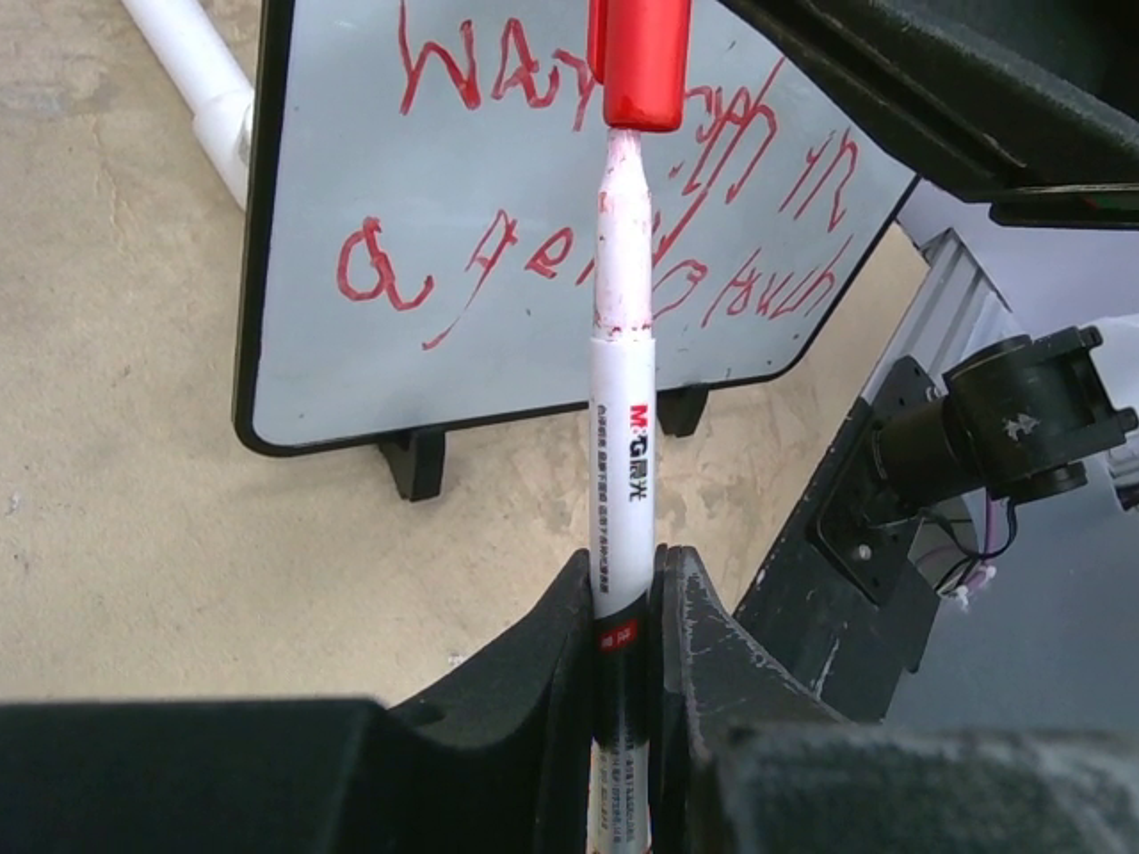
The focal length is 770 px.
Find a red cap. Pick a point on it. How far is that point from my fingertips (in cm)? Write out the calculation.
Where the fingertips would meet: at (639, 559), depth ~ 14.8 cm
Red cap: at (634, 36), depth ~ 9.8 cm
Forward = object depth - fingertip depth = 9.8 - 14.8 = -5.0 cm
Right of the fingertips ~ 0.2 cm
Down from the fingertips ~ -7.6 cm
Straight-line distance = sqrt(forward**2 + right**2 + down**2) = sqrt((-5.0)**2 + 0.2**2 + (-7.6)**2) = 9.1 cm
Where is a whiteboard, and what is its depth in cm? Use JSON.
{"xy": [431, 134], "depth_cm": 21.6}
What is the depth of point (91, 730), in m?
0.034
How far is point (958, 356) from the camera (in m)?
0.633
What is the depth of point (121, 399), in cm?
26.4
